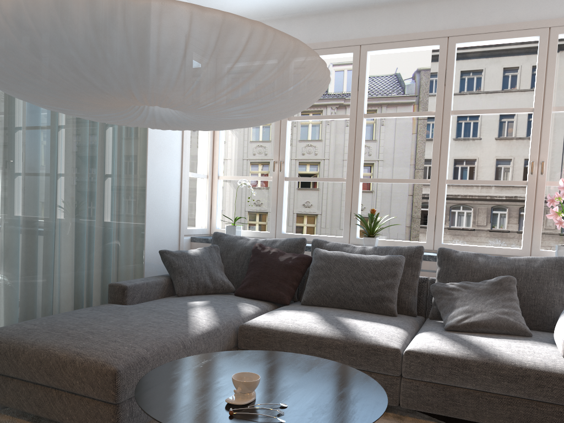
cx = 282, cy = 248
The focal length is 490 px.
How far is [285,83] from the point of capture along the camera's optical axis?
173 cm

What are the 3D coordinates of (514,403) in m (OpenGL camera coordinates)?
(1.09, -0.73, -2.28)

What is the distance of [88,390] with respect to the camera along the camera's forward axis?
203 centimetres

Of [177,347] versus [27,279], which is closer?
[177,347]

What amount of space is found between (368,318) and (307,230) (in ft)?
199

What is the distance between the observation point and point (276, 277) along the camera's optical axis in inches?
137

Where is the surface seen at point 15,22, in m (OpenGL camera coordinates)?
(-0.75, 0.64, -1.38)

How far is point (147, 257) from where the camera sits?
3866mm

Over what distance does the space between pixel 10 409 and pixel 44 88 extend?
1665mm

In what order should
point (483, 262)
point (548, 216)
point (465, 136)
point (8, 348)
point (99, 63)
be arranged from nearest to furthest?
1. point (99, 63)
2. point (8, 348)
3. point (483, 262)
4. point (548, 216)
5. point (465, 136)

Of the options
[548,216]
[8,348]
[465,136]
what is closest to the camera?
[8,348]

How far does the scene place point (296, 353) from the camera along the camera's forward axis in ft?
6.80

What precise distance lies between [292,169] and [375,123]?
1206 centimetres

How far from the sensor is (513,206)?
2062 inches

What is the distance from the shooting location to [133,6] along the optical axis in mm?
1324

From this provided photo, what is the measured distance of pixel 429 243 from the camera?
12.7 ft

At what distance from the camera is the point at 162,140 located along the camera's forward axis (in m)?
3.94

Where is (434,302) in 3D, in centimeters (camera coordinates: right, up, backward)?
(100, -35, -319)

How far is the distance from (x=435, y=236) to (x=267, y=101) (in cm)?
243

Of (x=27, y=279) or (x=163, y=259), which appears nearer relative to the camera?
(x=27, y=279)

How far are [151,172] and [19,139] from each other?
1.17 m

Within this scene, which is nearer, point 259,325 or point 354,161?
point 259,325

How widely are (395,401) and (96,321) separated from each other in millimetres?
1629
